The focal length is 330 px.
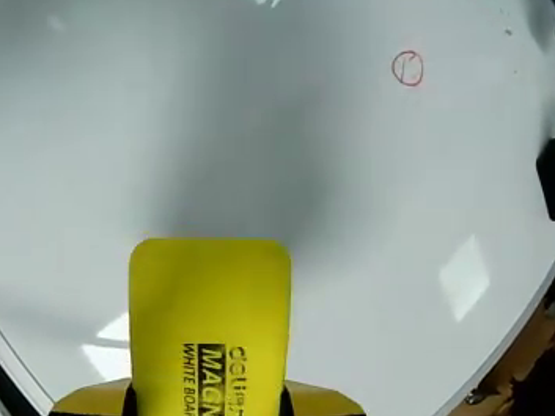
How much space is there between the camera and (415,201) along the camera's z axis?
0.720ft

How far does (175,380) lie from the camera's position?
0.257ft

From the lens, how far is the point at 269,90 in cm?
19.4

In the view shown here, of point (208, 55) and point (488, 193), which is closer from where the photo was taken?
point (208, 55)

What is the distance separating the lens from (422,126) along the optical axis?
0.736 feet

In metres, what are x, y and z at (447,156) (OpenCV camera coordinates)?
(0.132, -0.042, 0.230)

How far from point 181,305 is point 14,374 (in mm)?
171

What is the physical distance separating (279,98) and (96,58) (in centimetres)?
11.5

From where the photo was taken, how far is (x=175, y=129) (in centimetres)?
17.9

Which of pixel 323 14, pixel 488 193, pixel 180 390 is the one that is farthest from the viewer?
pixel 488 193

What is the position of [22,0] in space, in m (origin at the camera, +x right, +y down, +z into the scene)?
(-0.170, -0.162, 0.152)

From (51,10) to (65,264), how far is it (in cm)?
17.7

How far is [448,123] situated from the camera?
0.23 metres

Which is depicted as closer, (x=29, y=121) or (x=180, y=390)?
(x=180, y=390)

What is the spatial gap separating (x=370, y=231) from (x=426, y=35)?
0.583 feet

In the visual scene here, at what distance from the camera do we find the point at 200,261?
3.48 inches

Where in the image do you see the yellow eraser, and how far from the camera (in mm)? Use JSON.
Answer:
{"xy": [209, 327], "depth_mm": 84}

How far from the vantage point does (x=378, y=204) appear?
0.691 feet
